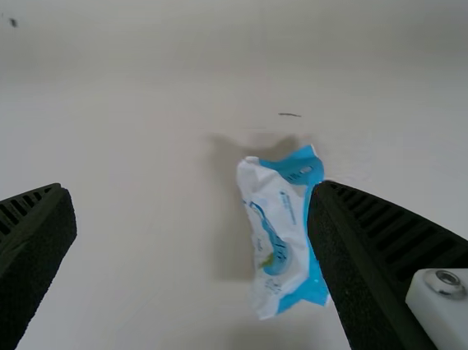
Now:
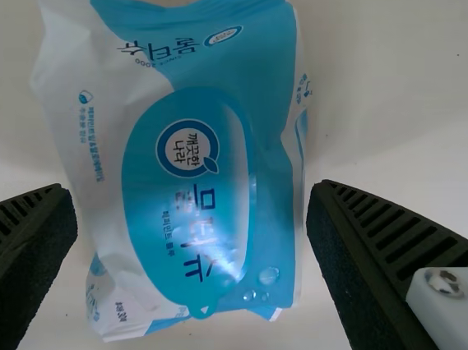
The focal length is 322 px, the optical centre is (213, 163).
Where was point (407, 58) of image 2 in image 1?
[355, 174]
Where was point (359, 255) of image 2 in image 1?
on the gripper
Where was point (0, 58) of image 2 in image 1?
[192, 184]
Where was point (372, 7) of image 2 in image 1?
[339, 156]
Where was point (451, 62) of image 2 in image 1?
[370, 175]
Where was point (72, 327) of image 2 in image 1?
[209, 342]
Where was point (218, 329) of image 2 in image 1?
[292, 329]
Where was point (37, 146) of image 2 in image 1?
[203, 225]
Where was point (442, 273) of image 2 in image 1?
on the gripper
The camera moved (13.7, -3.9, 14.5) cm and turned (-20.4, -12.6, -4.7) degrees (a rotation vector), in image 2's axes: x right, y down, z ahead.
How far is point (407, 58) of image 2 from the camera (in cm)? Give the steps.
Same point in image 1: (355, 174)
Lens distortion: small
With the camera's turn undone = (355, 174) rotated by (20.4, 12.6, 4.7) degrees = (465, 66)
Disparity in x = 465 - 407 = 58 px
Pixels from centre = 465 - 213 = 252 px
Depth = (focal length * move right - pixels from centre * move ahead) / disparity = (322 * 13.7 - 252 * 14.5) / 58 = (4411.4 - 3654) / 58 = 757.4 / 58 = 13.1 cm
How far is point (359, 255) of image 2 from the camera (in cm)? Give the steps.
Same point in image 1: it moves with the camera, so can't triangulate
Estimated depth ≈ 8.0 cm
